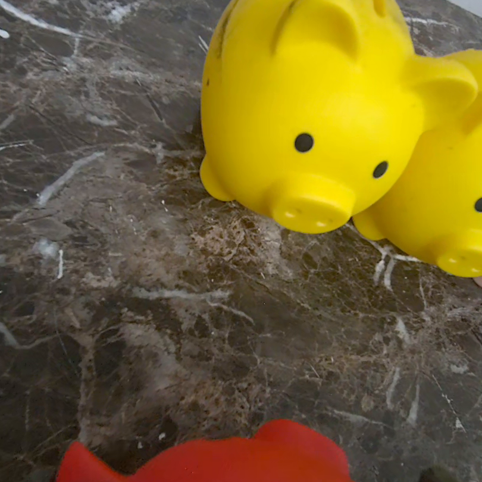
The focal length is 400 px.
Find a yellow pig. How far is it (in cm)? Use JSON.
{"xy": [322, 95], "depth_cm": 14.7}
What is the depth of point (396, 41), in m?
0.156
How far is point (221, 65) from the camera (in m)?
0.169
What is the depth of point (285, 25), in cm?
13.8
